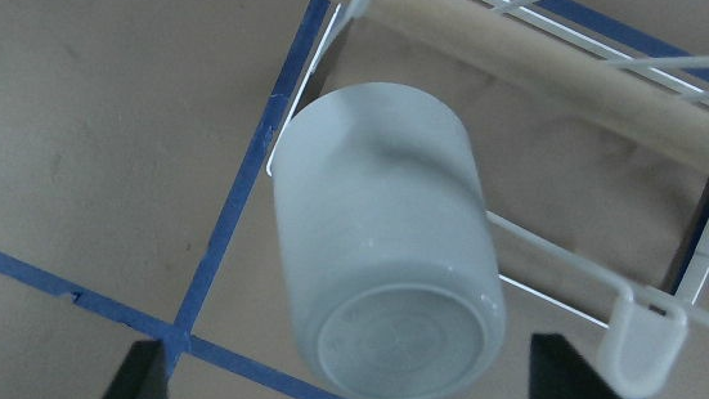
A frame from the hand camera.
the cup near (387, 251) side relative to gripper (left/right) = Right
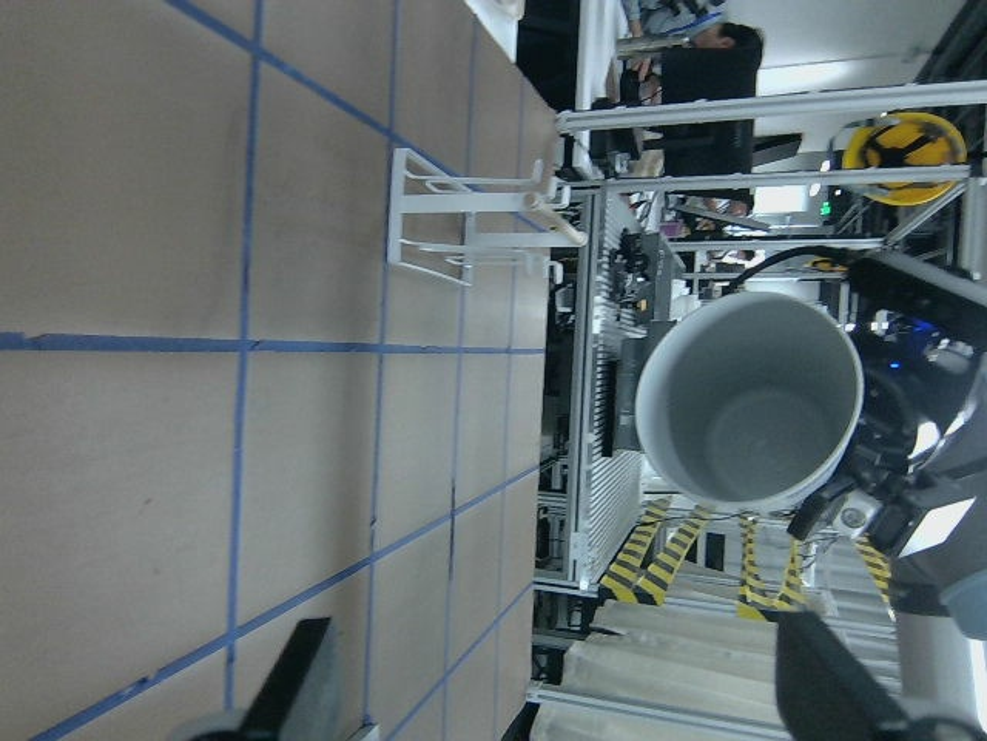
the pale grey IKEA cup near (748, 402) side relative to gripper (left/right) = Right
